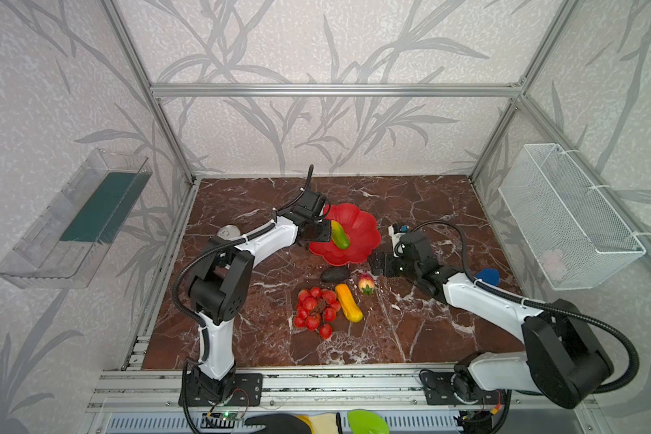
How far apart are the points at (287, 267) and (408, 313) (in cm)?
39.8
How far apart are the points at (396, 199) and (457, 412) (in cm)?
68.6
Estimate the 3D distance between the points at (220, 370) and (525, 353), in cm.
56.5
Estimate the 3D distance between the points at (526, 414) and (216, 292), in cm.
79.3
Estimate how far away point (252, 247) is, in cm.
55.3
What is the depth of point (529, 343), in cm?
44.9
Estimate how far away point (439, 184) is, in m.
1.222
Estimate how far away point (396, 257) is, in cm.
80.8
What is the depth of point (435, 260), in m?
0.701
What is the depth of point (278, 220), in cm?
67.7
